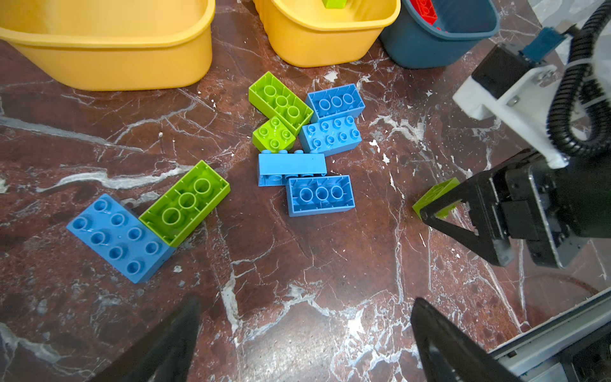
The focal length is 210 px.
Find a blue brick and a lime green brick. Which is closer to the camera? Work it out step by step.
Blue brick: pixel (107, 227), depth ≈ 16.1 cm
Lime green brick: pixel (272, 137), depth ≈ 21.6 cm
Comparison: 16.1 < 21.6
Closer: blue brick
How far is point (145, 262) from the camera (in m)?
0.161
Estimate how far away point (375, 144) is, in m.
0.270
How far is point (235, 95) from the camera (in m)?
0.239
